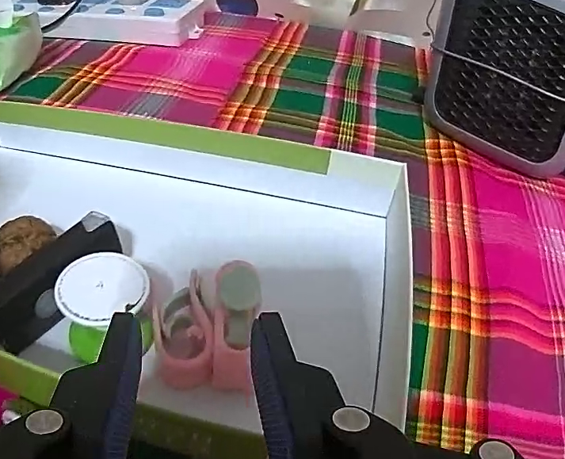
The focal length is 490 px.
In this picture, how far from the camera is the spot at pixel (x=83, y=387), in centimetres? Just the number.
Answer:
8.7
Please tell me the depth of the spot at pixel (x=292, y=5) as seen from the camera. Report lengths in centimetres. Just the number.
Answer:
47.2
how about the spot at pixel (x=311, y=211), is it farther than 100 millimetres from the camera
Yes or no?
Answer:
yes
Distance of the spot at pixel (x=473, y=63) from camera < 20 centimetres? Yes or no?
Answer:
no
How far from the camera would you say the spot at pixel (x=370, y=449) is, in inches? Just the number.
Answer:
3.0
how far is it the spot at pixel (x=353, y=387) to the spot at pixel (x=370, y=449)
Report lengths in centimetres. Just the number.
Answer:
10.9
